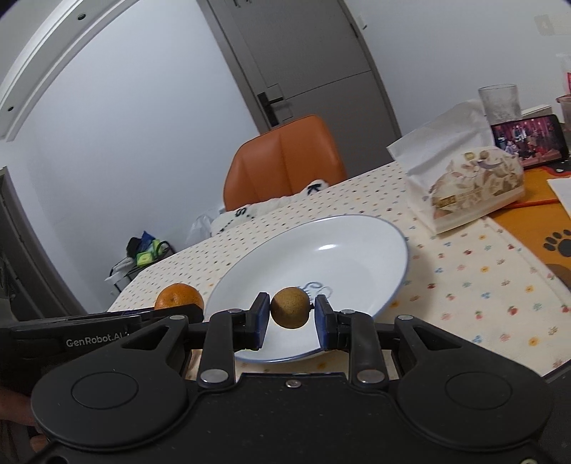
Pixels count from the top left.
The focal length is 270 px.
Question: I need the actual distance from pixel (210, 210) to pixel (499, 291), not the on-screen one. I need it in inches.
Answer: 73.9

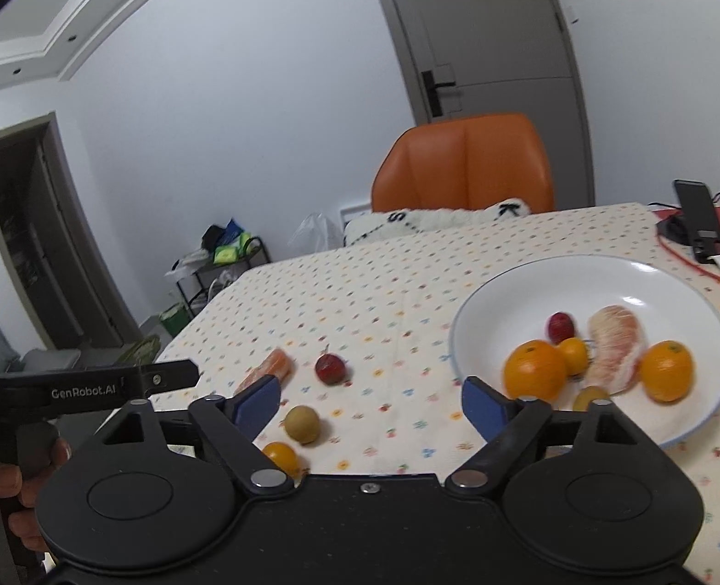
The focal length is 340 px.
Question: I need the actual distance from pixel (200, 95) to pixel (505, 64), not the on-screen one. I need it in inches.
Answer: 65.0

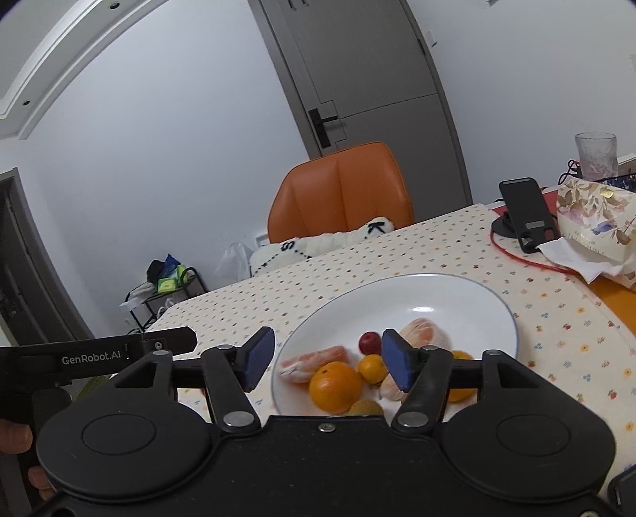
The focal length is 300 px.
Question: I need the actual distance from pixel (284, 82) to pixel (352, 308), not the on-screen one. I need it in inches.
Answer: 62.8

